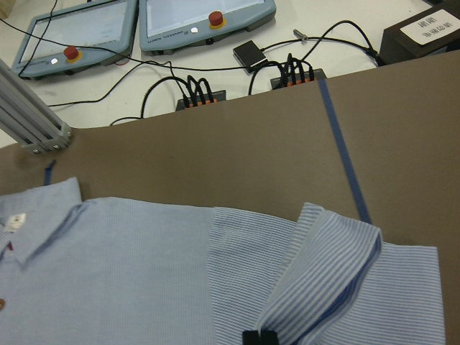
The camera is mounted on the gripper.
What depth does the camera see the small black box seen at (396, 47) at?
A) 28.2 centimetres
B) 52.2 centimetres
B) 52.2 centimetres
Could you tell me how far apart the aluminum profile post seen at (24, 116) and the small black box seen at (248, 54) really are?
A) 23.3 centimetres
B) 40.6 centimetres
B) 40.6 centimetres
